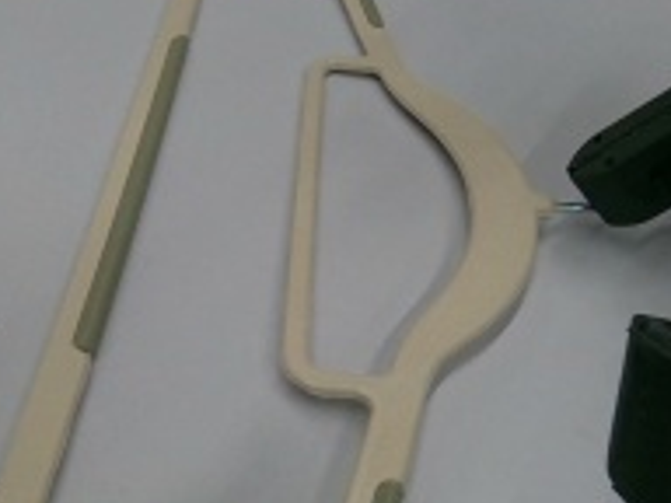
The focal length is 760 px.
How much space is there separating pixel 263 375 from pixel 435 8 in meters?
0.206

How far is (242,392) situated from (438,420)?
4.8 cm

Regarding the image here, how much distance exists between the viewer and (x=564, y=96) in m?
0.300

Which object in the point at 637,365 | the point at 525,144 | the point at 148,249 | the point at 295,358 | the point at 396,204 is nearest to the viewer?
the point at 637,365

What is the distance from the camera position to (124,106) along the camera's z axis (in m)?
0.253

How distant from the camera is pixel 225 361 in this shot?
0.186 metres

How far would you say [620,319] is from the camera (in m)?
0.222

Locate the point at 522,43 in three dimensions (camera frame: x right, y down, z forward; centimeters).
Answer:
(7.2, -8.2, 32.4)

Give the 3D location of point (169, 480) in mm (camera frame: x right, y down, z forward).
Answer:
(-36, 50, 160)

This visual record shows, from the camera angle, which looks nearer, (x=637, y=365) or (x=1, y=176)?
(x=637, y=365)

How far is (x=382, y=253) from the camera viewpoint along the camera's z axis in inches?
8.81

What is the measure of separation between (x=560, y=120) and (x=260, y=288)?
141 millimetres

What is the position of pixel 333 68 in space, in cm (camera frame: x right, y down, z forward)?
(-0.2, -6.7, 28.7)

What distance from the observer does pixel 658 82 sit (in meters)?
0.317

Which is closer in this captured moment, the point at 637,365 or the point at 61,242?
the point at 637,365

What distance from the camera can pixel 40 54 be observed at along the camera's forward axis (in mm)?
267

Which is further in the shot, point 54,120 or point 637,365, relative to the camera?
point 54,120

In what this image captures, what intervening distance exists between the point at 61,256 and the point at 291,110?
0.101 meters

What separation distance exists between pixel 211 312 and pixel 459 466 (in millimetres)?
72

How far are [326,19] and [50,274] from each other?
17.0 cm

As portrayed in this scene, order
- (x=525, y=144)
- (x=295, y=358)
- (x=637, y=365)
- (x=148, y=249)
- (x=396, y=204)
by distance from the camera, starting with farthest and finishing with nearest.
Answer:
(x=525, y=144) → (x=396, y=204) → (x=148, y=249) → (x=295, y=358) → (x=637, y=365)

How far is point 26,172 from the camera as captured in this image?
0.727 ft

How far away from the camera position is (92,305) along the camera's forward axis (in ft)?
0.613
